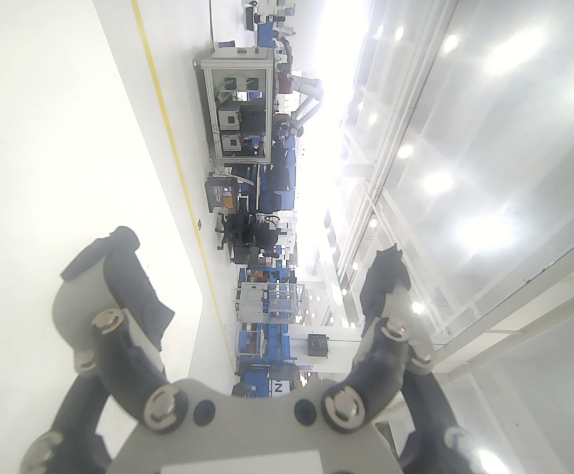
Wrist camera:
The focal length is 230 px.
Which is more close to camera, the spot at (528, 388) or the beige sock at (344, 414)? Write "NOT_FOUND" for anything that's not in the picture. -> NOT_FOUND
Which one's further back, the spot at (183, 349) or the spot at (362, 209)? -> The spot at (362, 209).
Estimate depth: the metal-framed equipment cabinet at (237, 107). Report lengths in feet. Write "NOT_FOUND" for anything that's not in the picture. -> 10.4 feet.
